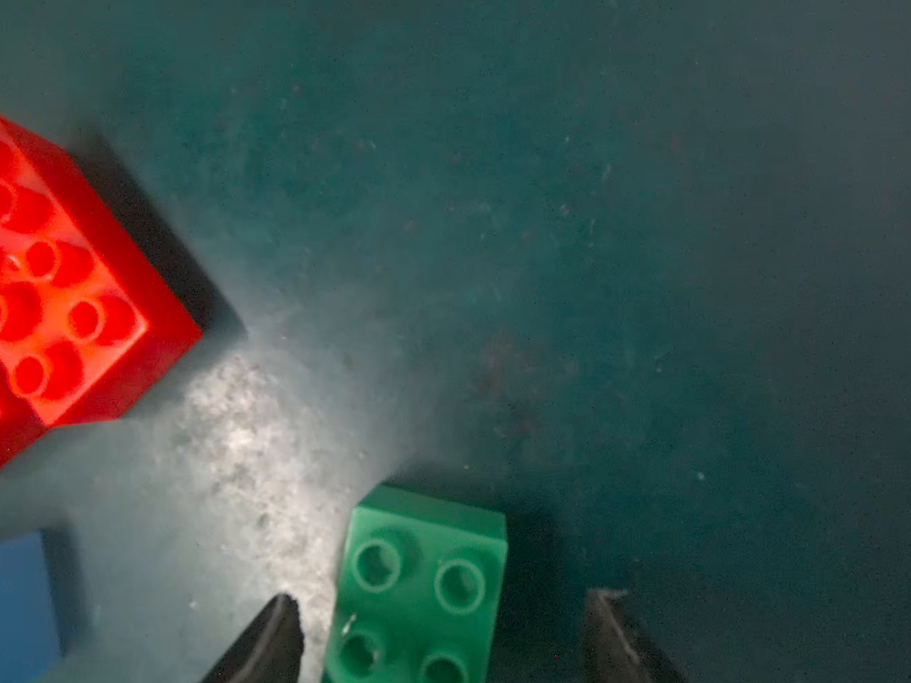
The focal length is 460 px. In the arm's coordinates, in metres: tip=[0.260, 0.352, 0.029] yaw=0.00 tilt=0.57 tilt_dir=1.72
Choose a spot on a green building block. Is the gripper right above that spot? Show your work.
Green building block: pixel (426, 549)
Going straight down, the gripper lands at: (425, 628)
Offset right in the image ≈ 0.000 m
Offset up in the image ≈ 0.016 m
Image right, in the arm's axes = (cos(yaw), sin(yaw)) = (cos(0.00), sin(0.00)) = (1.000, 0.000)
Image up, in the arm's axes = (-sin(yaw), cos(yaw)) = (0.000, 1.000)
Move = offset right × image right + offset up × image up = 0.000 × (1.000, 0.000) + 0.016 × (0.000, 1.000) = (0.000, 0.016) m
Target = tip + move = (0.260, 0.352) + (0.000, 0.016) = (0.260, 0.368) m
Length of the move = √(0.000² + 0.016²) = 0.016 m
Lined up (within 0.02 m)? 0.016 < 0.02, so yes
